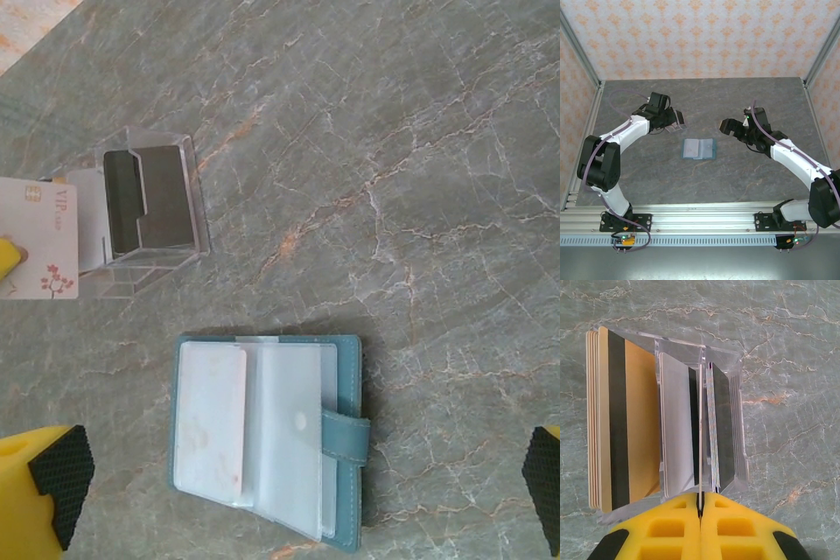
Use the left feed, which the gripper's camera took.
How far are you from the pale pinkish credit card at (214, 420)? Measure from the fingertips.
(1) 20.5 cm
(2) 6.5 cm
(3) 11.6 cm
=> 1
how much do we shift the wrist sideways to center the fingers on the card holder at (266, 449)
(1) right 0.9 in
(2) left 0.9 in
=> 2
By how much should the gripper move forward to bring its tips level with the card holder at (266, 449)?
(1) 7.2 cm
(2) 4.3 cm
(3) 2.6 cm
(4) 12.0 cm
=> 4
